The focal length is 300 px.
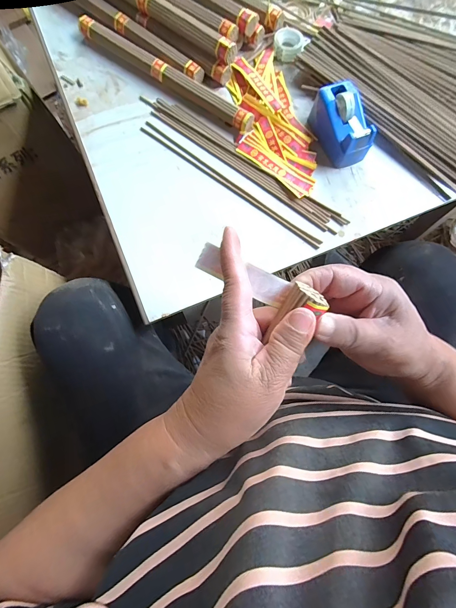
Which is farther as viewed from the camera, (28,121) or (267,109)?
(28,121)

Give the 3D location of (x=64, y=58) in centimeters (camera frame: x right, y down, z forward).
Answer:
(-26.2, -39.3, 48.3)

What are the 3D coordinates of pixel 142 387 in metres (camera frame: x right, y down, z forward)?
(-0.108, 0.105, 0.381)

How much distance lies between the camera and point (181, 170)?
0.440 meters

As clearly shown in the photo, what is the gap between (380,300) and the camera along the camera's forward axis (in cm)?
20.2

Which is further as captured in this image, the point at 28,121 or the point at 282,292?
the point at 28,121

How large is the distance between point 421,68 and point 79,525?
69.3cm

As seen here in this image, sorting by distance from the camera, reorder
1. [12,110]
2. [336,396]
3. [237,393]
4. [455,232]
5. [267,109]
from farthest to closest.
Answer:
1. [455,232]
2. [12,110]
3. [267,109]
4. [336,396]
5. [237,393]

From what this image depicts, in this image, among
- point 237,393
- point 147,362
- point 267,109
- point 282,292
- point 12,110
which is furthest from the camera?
point 12,110

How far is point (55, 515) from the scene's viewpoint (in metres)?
0.199

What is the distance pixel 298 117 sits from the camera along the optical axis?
18.24 inches

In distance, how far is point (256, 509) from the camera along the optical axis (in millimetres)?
145

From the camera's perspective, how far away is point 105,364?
1.200ft

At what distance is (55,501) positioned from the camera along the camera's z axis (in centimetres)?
20.3

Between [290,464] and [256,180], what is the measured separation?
375 mm

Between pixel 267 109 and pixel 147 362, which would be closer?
pixel 147 362

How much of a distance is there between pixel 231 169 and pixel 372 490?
0.408m

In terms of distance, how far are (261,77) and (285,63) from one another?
0.188 ft

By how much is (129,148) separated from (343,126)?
305 millimetres

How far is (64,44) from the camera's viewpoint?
0.486m

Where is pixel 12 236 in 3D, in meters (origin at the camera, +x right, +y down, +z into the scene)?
(-0.527, -0.166, 0.738)

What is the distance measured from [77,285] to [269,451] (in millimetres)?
327

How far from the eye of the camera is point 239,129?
44.6 centimetres
